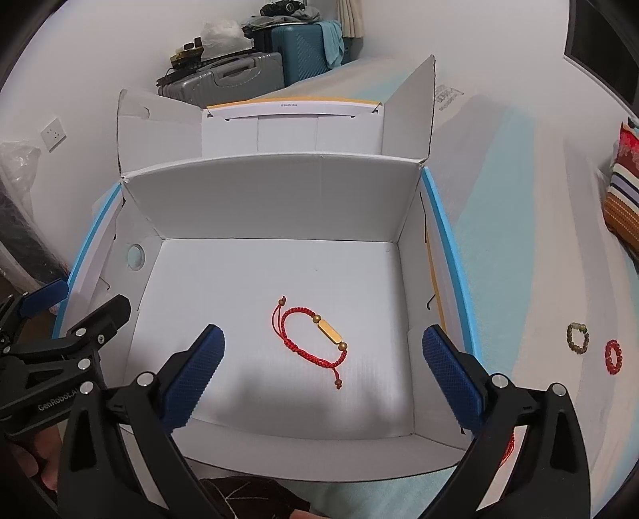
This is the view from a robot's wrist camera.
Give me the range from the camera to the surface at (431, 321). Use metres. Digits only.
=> 0.178
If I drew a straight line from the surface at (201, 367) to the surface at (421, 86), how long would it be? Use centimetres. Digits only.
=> 29.8
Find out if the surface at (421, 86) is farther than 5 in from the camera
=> Yes.
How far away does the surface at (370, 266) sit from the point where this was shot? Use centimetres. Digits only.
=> 28.0
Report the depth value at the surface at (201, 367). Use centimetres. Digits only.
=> 8.2
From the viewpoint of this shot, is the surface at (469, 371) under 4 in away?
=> Yes.
